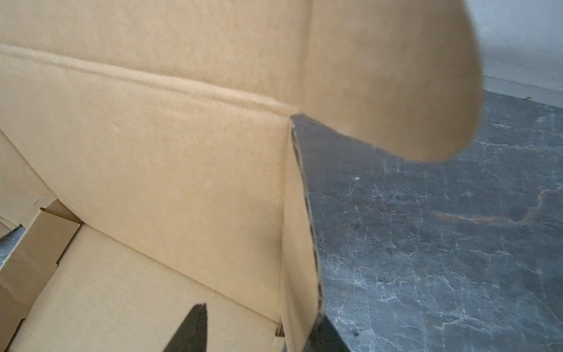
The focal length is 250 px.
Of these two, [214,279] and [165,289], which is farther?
[165,289]

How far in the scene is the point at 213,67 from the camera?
0.070 metres

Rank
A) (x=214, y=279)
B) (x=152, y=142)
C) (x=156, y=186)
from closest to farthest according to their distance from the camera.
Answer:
(x=152, y=142), (x=156, y=186), (x=214, y=279)

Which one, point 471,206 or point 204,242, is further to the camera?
point 471,206

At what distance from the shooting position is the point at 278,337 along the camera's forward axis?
0.241 meters

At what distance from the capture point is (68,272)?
10.96 inches

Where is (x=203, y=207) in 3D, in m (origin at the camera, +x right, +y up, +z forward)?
(-0.044, -0.016, 0.136)

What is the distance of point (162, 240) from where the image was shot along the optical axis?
219 millimetres

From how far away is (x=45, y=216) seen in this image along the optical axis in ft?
0.836

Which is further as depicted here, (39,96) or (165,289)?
(165,289)

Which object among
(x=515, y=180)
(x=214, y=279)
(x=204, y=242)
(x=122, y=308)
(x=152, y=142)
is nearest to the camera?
(x=152, y=142)

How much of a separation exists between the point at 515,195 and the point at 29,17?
38.8cm

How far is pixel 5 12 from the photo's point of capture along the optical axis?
8.6 cm

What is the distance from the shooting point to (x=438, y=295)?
25.0cm

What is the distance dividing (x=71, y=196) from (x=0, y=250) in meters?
0.182

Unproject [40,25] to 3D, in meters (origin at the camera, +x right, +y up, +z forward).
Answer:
(-0.090, 0.053, 0.084)

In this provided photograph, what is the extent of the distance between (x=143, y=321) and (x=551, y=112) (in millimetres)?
490

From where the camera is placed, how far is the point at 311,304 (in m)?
0.079

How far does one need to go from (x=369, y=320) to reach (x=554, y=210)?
20.4 cm

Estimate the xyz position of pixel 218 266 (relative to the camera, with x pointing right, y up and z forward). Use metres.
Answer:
(-0.053, -0.069, 0.202)

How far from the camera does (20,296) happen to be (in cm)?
25.1

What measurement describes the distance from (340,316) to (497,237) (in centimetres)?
16.7

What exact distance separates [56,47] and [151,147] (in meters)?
0.050
